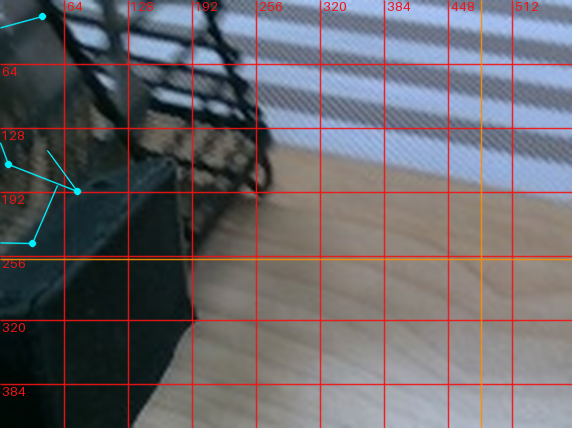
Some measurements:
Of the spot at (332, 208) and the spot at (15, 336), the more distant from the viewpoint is the spot at (332, 208).
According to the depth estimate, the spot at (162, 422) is 204 mm from the camera.
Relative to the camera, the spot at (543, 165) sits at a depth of 223 mm.
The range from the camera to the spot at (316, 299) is 215 mm.
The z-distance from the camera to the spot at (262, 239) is 232 mm.
